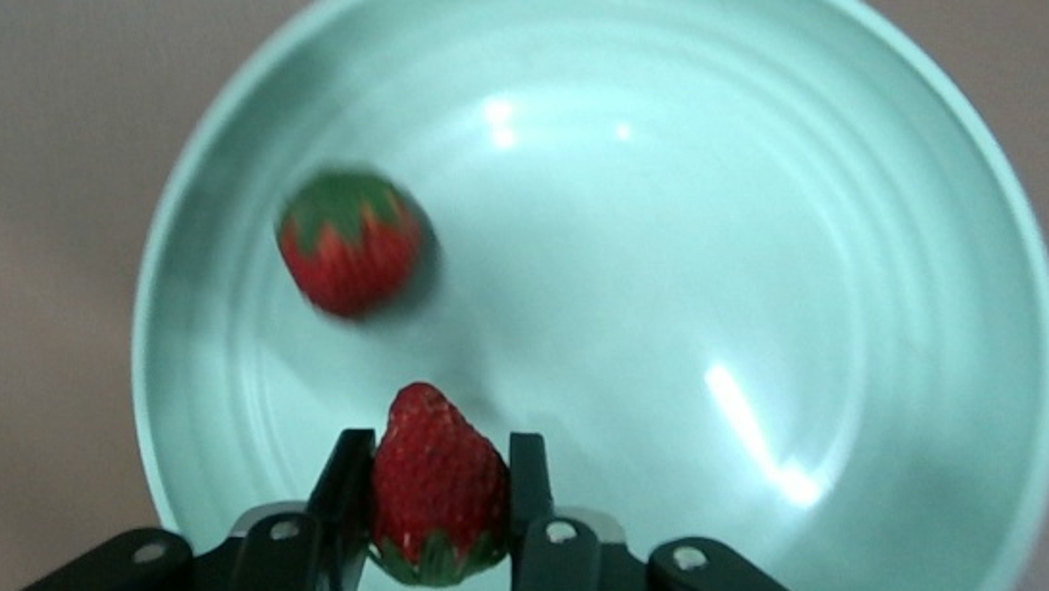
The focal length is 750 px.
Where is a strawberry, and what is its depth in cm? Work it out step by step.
Position in the image: (439, 482)
Edges: (440, 391), (440, 586)
Span in the image = 586 − 391 = 195 px
Real span ≈ 3.7 cm
Distance = focal length × real span ÷ span in the image = 750 × 3.7 ÷ 195 = 14.2 cm
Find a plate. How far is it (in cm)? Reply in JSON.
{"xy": [743, 266], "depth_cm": 17.7}
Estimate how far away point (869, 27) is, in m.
0.15
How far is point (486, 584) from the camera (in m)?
0.19
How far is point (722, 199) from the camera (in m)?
0.18
